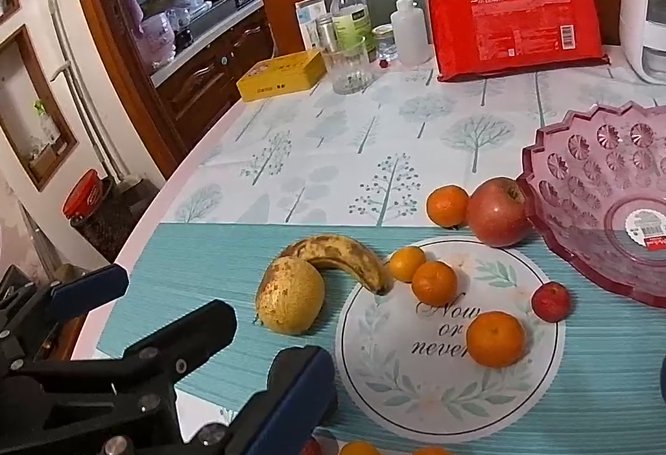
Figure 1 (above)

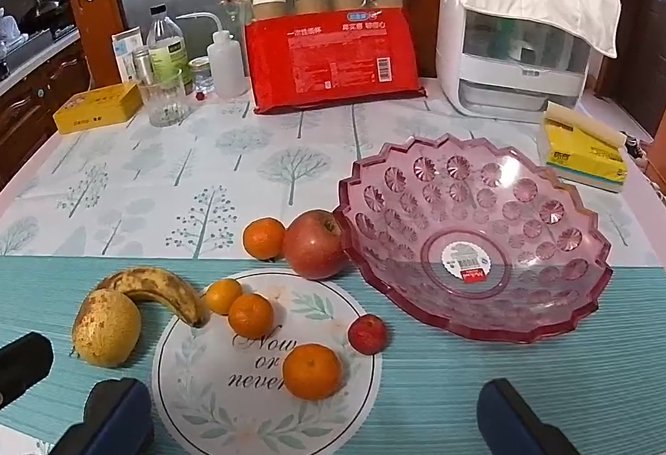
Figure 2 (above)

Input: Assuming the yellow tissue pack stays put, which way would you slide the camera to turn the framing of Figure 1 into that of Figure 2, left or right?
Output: Right.
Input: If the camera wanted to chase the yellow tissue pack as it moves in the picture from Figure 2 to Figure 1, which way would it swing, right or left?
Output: Right.
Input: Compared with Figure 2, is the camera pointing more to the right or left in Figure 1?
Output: Left.
